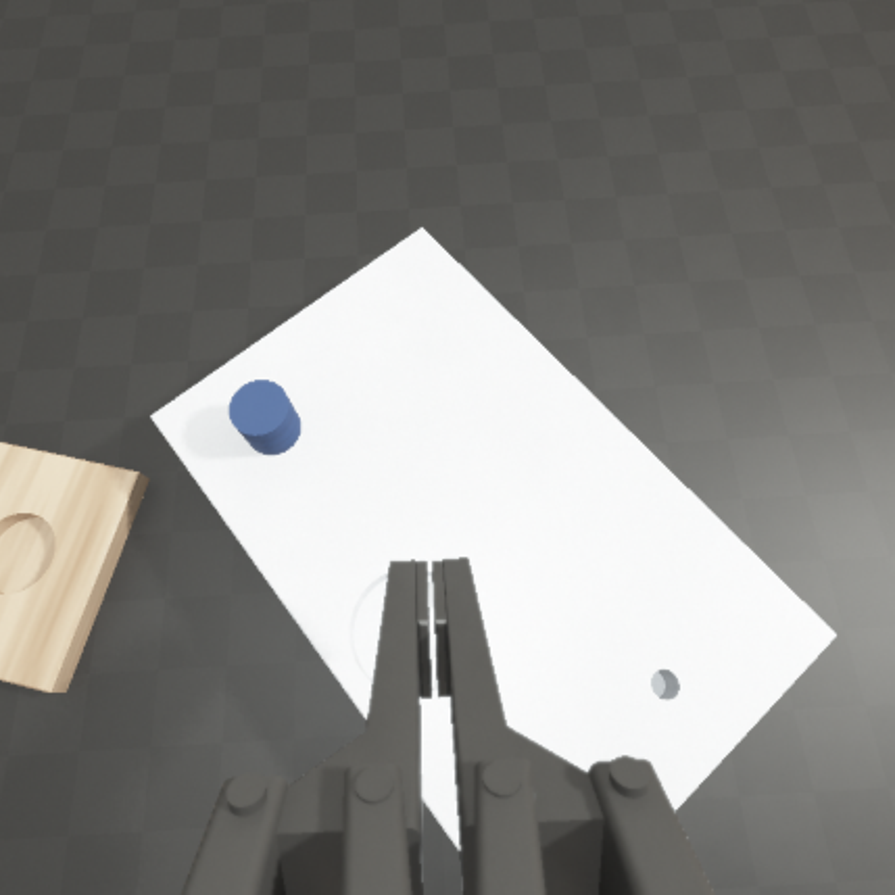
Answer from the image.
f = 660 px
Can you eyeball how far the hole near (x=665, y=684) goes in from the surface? Around 0.011 m.
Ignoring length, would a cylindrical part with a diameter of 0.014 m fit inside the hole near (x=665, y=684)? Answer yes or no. No.
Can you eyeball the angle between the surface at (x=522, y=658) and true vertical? Around 90°.
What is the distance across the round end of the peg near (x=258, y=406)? Around 0.015 m.
